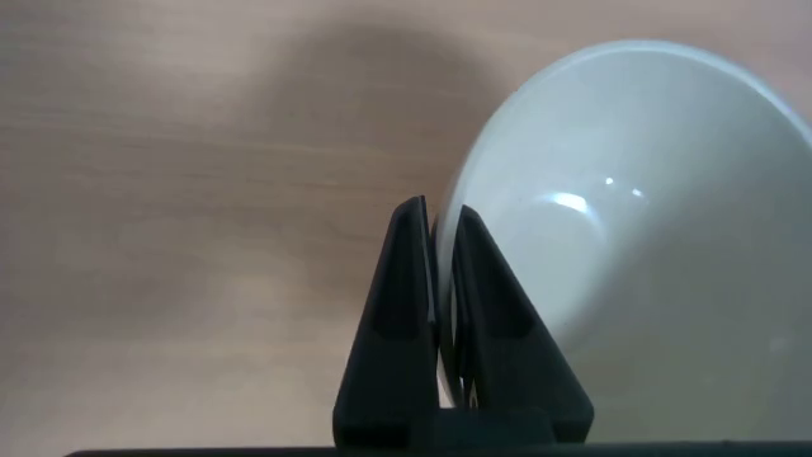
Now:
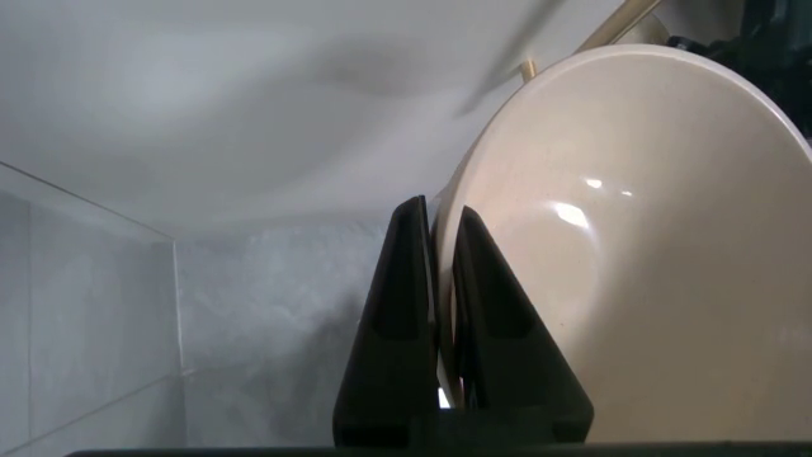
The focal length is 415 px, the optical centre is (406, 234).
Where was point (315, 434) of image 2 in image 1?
out of view
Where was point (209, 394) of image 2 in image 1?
out of view
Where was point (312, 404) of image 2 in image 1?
out of view
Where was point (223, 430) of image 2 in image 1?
out of view
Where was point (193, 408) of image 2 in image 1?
out of view
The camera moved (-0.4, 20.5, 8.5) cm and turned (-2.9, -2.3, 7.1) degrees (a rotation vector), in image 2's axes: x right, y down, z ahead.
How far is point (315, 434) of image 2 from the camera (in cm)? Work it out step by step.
Same point in image 1: out of view, so can't triangulate
Depth by eye ≈ 73.1 cm
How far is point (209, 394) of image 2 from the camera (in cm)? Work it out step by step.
Same point in image 1: out of view, so can't triangulate
Depth by eye ≈ 69.1 cm
